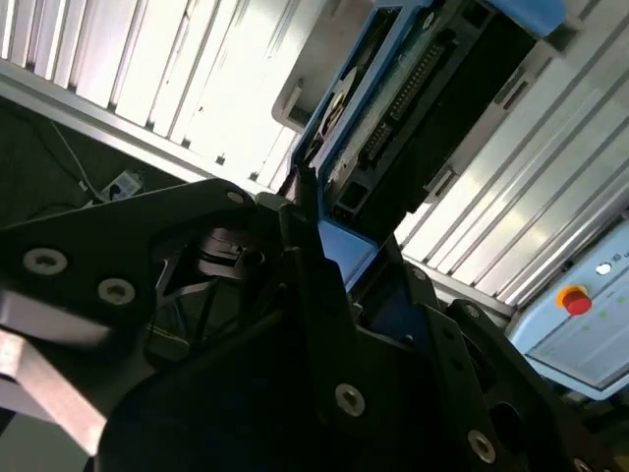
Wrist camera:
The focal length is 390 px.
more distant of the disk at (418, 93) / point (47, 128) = Point (47, 128)
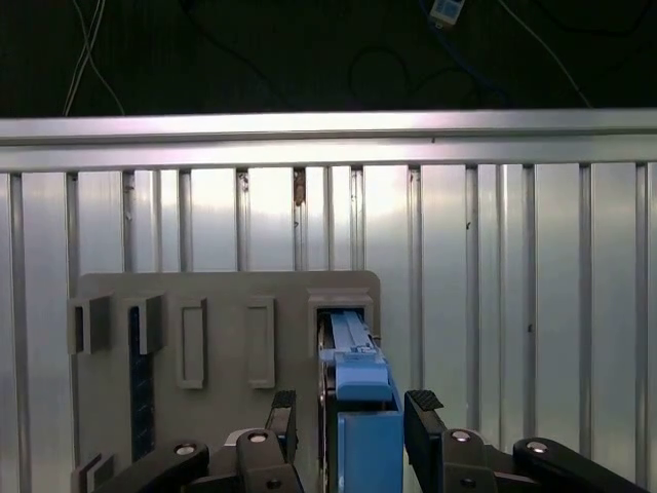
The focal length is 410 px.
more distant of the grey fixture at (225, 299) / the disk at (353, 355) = The grey fixture
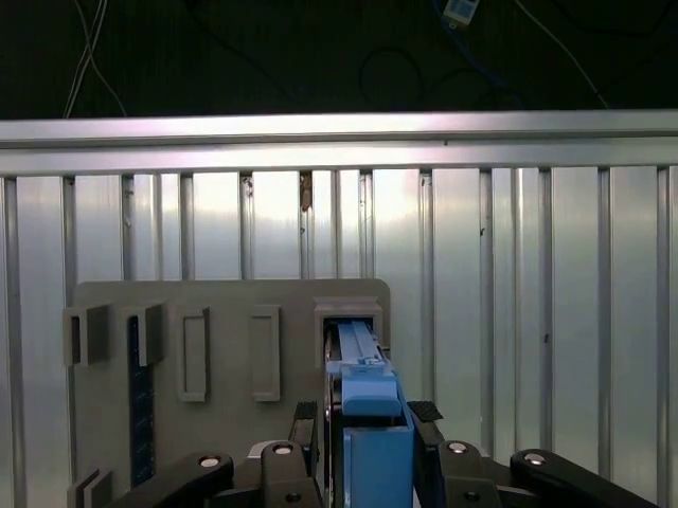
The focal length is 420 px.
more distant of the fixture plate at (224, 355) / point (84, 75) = Point (84, 75)
